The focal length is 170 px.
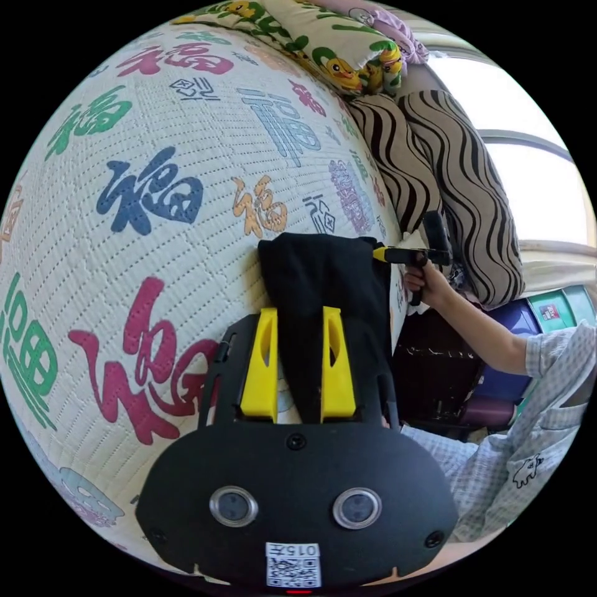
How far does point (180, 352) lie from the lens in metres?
0.083

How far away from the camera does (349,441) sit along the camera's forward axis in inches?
1.73

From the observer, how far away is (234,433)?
0.046 m

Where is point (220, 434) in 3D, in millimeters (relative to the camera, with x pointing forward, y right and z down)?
(45, -27, 44)

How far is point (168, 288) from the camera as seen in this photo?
79mm

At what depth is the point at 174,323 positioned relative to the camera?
0.268 feet

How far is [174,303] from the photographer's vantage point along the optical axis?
0.082 metres

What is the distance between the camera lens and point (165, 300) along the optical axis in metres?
0.078

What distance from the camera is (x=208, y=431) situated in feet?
0.149

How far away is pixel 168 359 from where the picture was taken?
78mm
